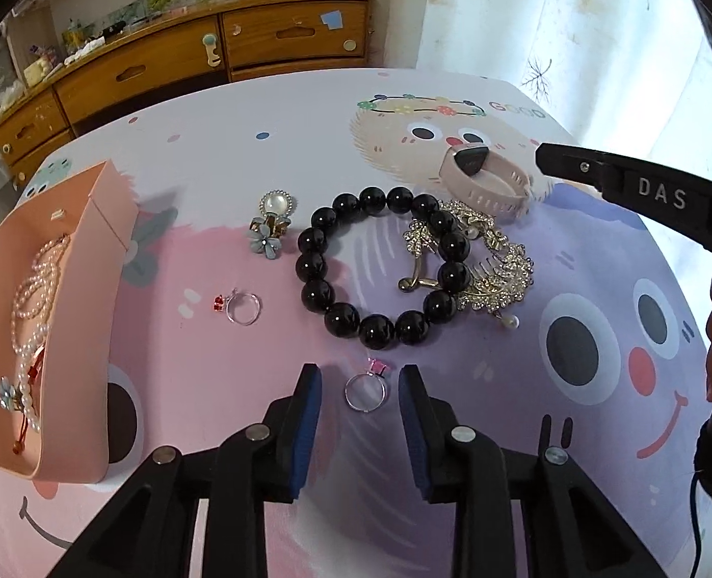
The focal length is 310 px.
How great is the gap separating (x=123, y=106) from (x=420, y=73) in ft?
2.483

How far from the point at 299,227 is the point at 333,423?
0.105 metres

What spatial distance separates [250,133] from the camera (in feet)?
0.730

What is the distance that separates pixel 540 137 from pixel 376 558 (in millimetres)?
361

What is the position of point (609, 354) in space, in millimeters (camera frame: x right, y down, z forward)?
(152, 38, 139)

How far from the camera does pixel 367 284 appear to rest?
155 millimetres

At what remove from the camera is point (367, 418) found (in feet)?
0.401

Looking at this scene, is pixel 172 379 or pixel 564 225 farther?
pixel 564 225

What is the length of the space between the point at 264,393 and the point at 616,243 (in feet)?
0.887

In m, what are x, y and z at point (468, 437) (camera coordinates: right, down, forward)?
(0.029, 0.038, 0.071)

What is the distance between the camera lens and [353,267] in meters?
0.160

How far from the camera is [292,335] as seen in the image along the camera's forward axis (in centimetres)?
13.9

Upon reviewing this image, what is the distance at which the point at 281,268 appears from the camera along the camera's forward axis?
158 mm

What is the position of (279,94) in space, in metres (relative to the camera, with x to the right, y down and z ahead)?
(-0.076, -0.193, 0.262)

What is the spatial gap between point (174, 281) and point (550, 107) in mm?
438

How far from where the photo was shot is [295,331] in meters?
0.141

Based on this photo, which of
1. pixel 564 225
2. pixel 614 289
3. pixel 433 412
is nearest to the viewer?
pixel 433 412

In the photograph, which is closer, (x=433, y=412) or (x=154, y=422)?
(x=433, y=412)

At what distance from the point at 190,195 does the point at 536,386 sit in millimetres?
235

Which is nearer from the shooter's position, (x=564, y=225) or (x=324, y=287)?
(x=324, y=287)

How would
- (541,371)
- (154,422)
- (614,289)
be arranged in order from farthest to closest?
(614,289) > (541,371) > (154,422)

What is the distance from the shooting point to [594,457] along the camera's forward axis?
109 mm

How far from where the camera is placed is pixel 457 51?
353 millimetres
